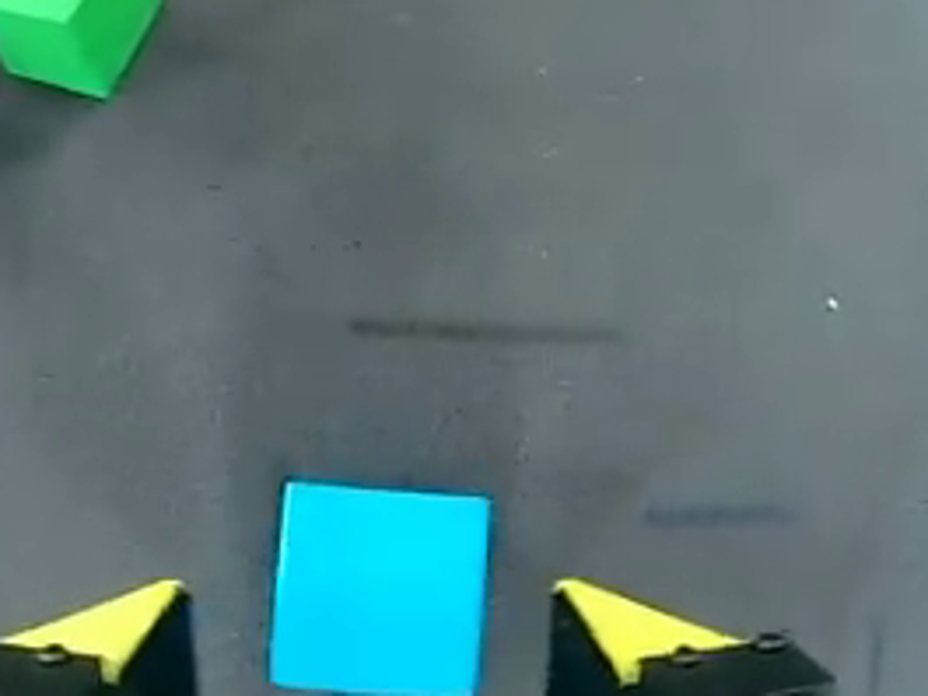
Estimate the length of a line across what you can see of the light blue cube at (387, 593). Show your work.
True size ≈ 2.9 cm
Endpoints: (278, 585), (481, 601)
Size in pixels = sqrt((481 - 278)^2 + (601 - 585)^2) = 204 px
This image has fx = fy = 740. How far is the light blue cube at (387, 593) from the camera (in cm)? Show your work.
Distance from the camera = focal length * true size / size in pixels = 740 * 2.9 / 204 = 10.5 cm
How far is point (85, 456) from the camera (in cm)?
13.0
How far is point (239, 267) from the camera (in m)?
0.14
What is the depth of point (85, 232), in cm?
14.2
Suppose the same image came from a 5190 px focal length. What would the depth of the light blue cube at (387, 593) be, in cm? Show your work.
Distance from the camera = focal length * true size / size in pixels = 5190 * 2.9 / 204 = 73.8 cm
